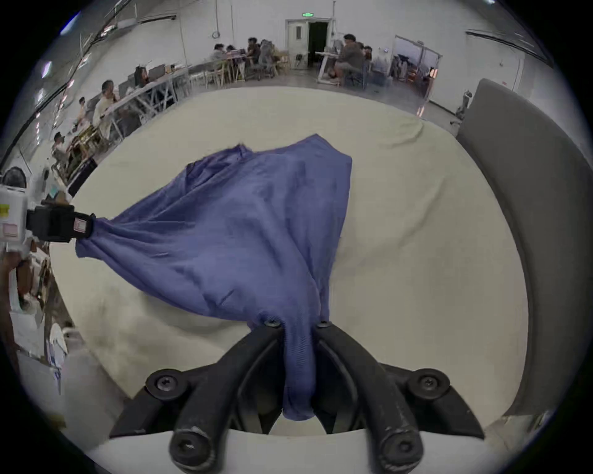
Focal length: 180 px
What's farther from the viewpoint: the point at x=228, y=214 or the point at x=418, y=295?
the point at x=418, y=295
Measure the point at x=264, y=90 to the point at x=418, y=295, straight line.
114.7 centimetres
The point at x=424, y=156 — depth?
44.0 centimetres
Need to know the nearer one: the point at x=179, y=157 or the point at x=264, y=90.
the point at x=179, y=157
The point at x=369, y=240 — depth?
27.4 centimetres
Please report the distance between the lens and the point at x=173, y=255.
16.7 centimetres
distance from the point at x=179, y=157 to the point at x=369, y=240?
52.7 centimetres
